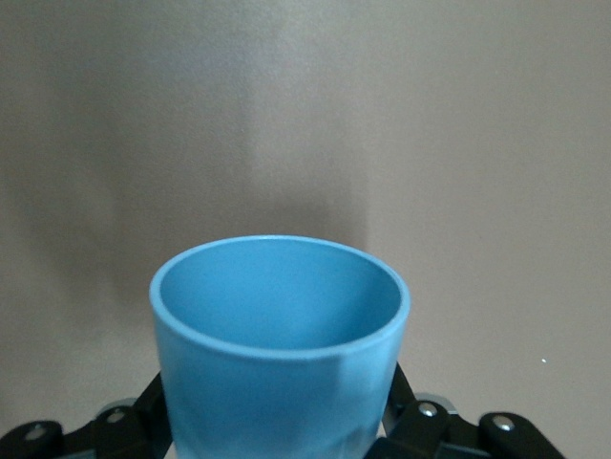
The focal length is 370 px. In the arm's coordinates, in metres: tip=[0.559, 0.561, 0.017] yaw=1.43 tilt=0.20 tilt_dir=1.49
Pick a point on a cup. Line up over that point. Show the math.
Cup: at (277, 355)
Where the gripper would land: (278, 350)
Offset right in the picture: about -0.012 m
Offset up in the picture: about 0.039 m
Picture right, in the arm's axes = (cos(yaw), sin(yaw)) = (cos(1.43), sin(1.43)) = (0.140, 0.990)
Picture up, in the arm's axes = (-sin(yaw), cos(yaw)) = (-0.990, 0.140)
Move = offset right * picture right + offset up * picture up = -0.012 * (0.140, 0.990) + 0.039 * (-0.990, 0.140) = (-0.040, -0.006) m
Target = tip + move = (0.559, 0.561) + (-0.040, -0.006) = (0.519, 0.555) m
Distance to move = sqrt((-0.040)^2 + (-0.006)^2) = 0.040 m
Lined up to begin with (within 0.02 m)? 0.040 >= 0.02, so no
